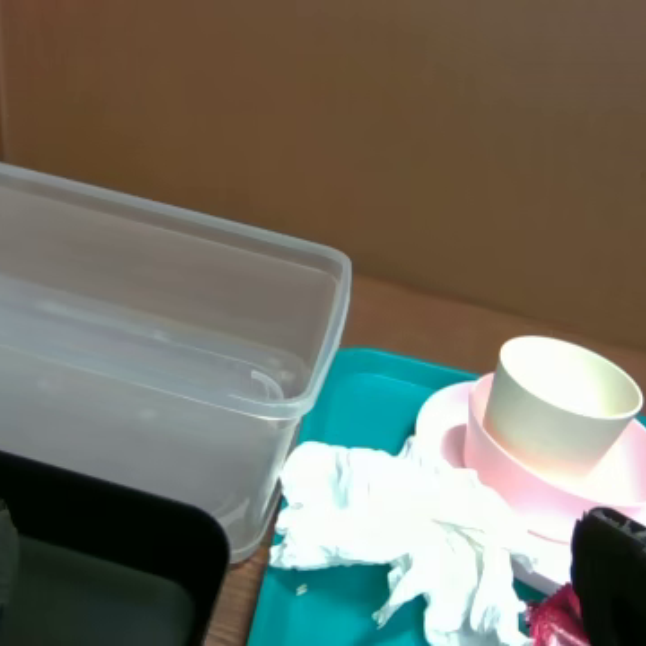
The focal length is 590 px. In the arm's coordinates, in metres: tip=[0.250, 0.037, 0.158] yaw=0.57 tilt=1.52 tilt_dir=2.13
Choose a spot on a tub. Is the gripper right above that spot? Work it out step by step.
Tub: pixel (29, 359)
Going straight down, the gripper lands: below the picture
Offset right in the picture ≈ -0.105 m
Offset up in the picture ≈ 0.154 m
Picture right, in the arm's axes = (cos(yaw), sin(yaw)) = (cos(0.57), sin(0.57)) = (0.842, 0.540)
Picture up, in the arm's axes = (-sin(yaw), cos(yaw)) = (-0.540, 0.842)
Move = offset right × picture right + offset up × picture up = -0.105 × (0.842, 0.540) + 0.154 × (-0.540, 0.842) = (-0.172, 0.073) m
New position = tip + move = (0.250, 0.037) + (-0.172, 0.073) = (0.078, 0.110) m
Length of the move = √((-0.172)² + 0.073²) = 0.187 m
Lined up (within 0.02 m)? 0.187 ≥ 0.02, so no
